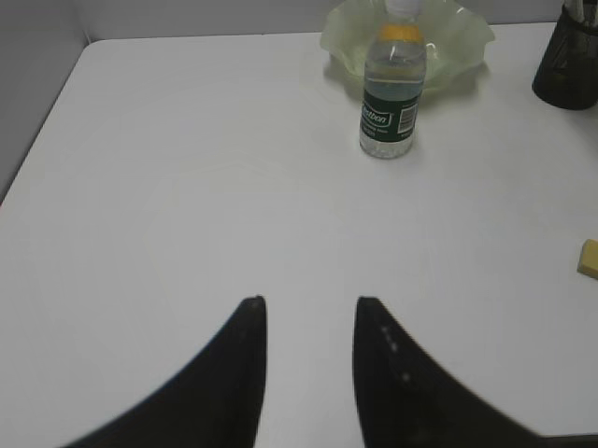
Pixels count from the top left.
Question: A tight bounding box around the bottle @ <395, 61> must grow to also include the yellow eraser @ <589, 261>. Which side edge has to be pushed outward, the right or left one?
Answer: right

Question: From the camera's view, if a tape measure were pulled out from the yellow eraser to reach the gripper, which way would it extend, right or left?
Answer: left

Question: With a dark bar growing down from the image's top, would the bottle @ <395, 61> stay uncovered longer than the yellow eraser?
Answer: no

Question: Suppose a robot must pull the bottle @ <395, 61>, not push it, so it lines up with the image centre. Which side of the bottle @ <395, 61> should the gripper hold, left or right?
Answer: left

